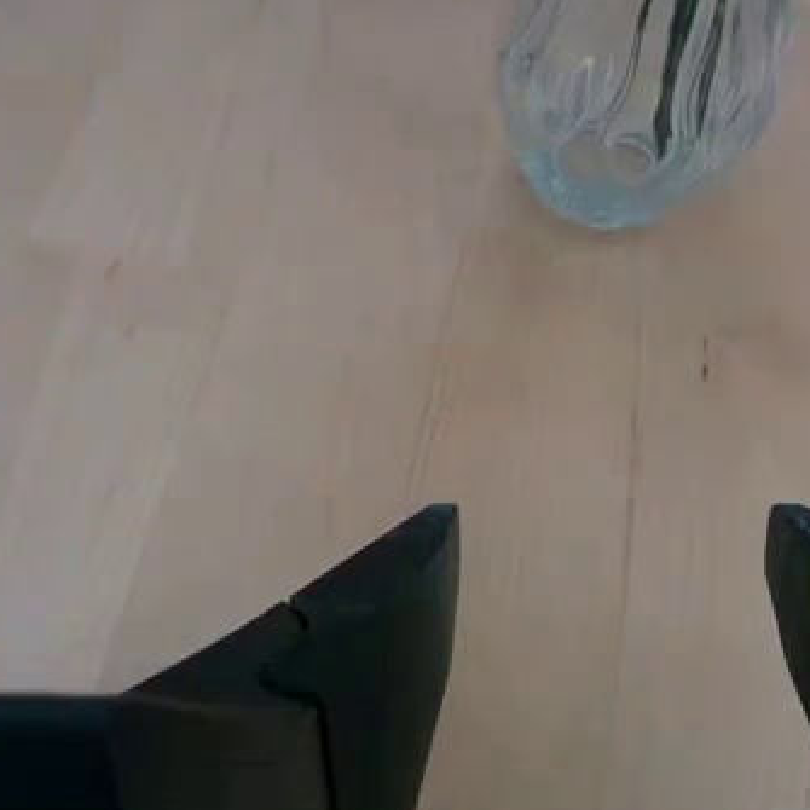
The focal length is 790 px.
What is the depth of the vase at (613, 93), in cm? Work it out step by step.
Actual size ≈ 5.9 cm
Endpoints: (501, 93), (777, 93)
Apparent size = 777 - 501 = 276 px
Distance = focal length × actual size / apparent size = 790 × 5.9 / 276 = 16.9 cm
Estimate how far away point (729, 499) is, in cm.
17.2
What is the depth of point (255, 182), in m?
0.185
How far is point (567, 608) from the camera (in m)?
0.157
